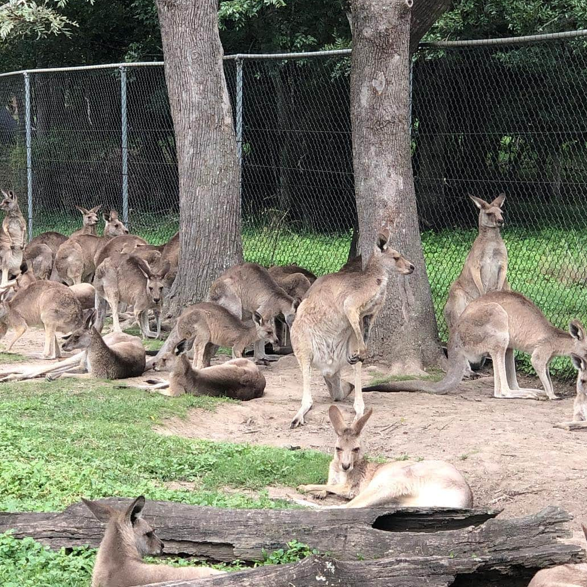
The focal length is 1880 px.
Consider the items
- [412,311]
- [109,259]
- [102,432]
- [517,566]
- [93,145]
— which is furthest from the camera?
[93,145]

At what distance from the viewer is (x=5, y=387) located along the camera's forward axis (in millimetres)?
16916

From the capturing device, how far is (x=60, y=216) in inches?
1299

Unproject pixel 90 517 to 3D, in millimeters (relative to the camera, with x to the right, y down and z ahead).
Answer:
(-953, 1055, 8826)

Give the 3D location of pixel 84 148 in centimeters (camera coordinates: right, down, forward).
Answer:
(-347, -240, 3113)

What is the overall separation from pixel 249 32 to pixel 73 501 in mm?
30442

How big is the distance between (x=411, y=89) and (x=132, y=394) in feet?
18.4

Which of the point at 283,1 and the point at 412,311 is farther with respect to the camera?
the point at 283,1

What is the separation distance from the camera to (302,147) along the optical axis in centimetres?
2398

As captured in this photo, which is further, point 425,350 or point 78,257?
point 78,257

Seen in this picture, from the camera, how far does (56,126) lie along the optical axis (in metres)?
32.2

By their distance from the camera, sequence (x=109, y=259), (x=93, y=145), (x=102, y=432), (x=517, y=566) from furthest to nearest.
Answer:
(x=93, y=145) → (x=109, y=259) → (x=102, y=432) → (x=517, y=566)

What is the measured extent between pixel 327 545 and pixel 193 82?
13.6m

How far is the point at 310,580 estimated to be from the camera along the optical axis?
7012 millimetres

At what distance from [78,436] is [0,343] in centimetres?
983

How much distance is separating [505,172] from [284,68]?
710 centimetres

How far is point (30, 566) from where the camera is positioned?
27.4ft

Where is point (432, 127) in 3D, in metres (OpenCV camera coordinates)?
(1.56, -1.85, 20.94)

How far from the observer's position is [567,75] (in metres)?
22.7

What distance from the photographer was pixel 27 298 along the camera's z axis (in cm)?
2071

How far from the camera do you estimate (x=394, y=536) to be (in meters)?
8.51

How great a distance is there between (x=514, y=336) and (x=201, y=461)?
18.2 ft

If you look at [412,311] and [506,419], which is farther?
[412,311]
